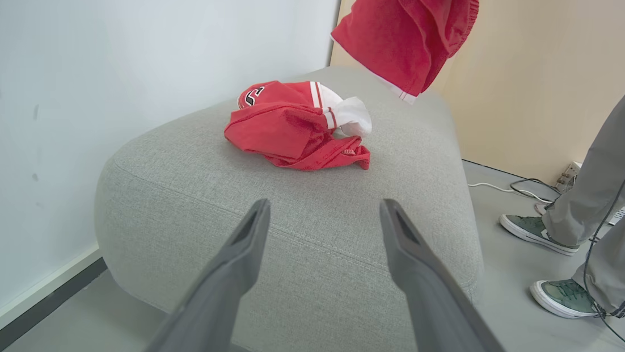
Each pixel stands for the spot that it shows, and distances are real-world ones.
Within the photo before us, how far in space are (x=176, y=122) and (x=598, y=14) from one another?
1517mm

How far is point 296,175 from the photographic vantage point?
35.8 cm

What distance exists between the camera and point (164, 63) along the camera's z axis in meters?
0.555

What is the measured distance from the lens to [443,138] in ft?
1.931

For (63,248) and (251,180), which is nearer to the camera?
(251,180)

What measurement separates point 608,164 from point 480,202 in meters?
0.456

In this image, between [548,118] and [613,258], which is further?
[548,118]

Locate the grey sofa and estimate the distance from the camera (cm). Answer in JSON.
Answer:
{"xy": [300, 255], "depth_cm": 30.1}

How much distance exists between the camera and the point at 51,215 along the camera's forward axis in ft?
1.417

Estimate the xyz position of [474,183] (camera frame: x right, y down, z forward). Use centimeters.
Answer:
(73.6, 3.1, 120.3)

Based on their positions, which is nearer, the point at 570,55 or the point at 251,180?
the point at 251,180

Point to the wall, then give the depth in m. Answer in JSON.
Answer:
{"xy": [129, 50], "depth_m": 0.482}

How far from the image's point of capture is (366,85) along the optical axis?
849 mm

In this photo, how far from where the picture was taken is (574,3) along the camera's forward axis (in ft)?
3.250

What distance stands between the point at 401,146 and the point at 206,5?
0.508 meters

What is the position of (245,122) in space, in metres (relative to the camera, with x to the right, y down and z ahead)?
(-0.082, -0.065, 0.345)

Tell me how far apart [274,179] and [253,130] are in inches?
2.57

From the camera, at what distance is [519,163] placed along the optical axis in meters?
1.290

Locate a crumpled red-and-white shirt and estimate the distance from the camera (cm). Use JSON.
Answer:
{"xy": [292, 129], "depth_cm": 34.6}

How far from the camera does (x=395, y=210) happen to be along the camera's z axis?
0.105 m
